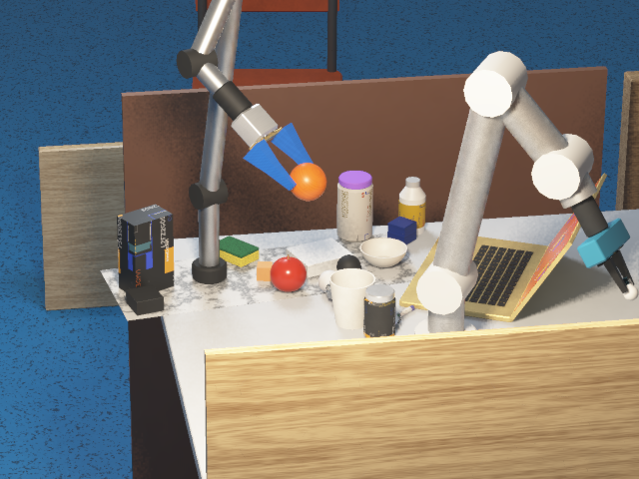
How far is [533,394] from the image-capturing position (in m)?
4.295

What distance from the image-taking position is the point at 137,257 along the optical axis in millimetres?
5042

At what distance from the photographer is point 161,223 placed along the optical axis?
5.050m

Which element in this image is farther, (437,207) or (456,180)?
(437,207)

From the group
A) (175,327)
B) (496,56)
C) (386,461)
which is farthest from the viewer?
(175,327)

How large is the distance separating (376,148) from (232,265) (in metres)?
0.640

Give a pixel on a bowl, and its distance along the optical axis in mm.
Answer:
(383, 251), 5262 mm

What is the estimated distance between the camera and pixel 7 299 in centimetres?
709.6

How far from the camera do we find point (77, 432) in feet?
21.082

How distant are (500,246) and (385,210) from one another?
55.7cm

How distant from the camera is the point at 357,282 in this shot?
499.9cm

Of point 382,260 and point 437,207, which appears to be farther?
point 437,207

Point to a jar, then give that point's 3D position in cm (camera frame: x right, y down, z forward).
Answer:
(354, 206), at (7.4, -7.0, 528.1)

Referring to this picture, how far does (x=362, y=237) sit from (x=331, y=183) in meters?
0.438

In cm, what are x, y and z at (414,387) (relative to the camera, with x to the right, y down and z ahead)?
(16.1, 25.0, 425.0)

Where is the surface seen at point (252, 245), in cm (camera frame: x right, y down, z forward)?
(-14.0, 1.4, 524.2)

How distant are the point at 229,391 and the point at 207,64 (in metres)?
0.836

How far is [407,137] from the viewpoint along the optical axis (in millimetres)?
5714

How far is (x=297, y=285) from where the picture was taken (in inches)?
200.21
